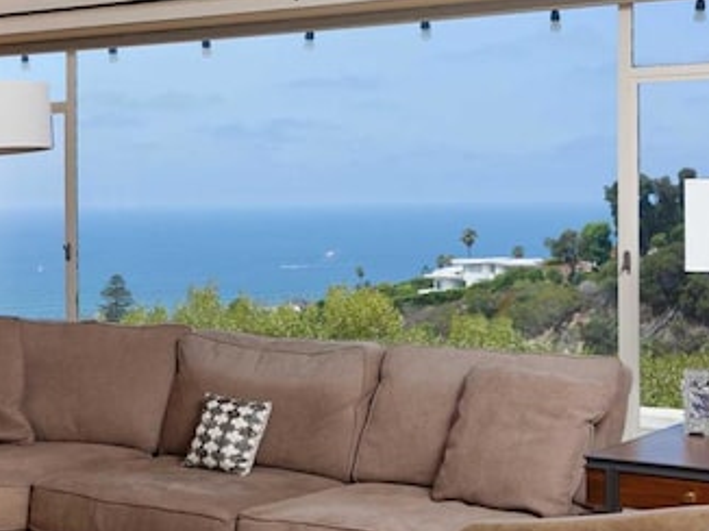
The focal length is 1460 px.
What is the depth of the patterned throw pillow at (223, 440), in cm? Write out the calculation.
Opposite edges: (240, 398), (217, 472)
Actual size ≈ 25.3 cm
Size in the image = √((240 - 217)² + (472 - 398)²) = 77 px
Distance from the camera = focal length × actual size / size in the image = 1460 × 25.3 / 77 = 479.7 cm
